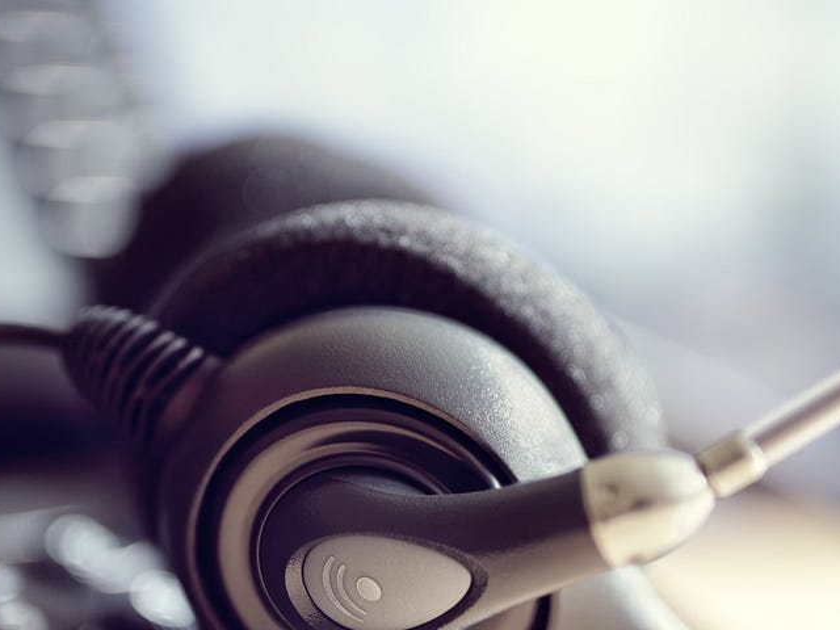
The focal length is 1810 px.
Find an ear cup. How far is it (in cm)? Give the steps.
Position in the image: (432, 286)
Edges: (209, 252), (642, 370)
Size in pixels = sqrt((642 - 209)^2 + (370 - 252)^2) = 449 px
True size: about 5.3 cm
Depth = focal length * true size / size in pixels = 1810 * 5.3 / 449 = 21.4 cm
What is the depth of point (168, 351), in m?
0.213
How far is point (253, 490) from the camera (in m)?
0.203
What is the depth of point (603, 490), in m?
0.177
